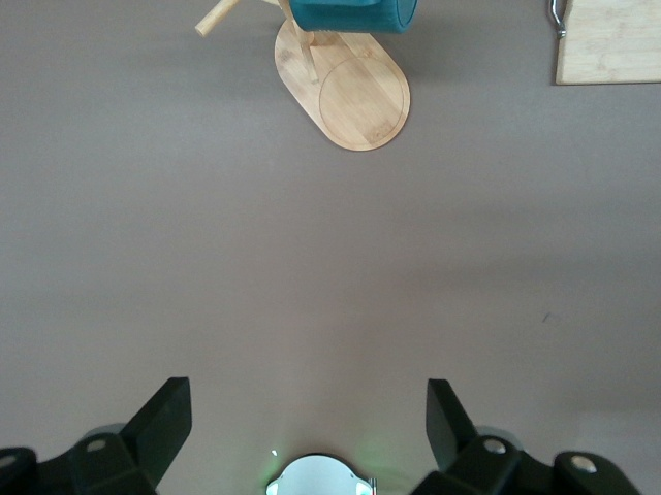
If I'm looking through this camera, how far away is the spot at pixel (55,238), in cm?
64.5
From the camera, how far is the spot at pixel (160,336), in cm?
67.8
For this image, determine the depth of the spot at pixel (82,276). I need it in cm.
65.9
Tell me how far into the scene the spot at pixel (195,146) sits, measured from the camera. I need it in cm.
60.3
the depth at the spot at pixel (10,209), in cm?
63.8
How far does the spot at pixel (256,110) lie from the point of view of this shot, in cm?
58.8
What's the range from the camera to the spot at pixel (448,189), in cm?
60.2
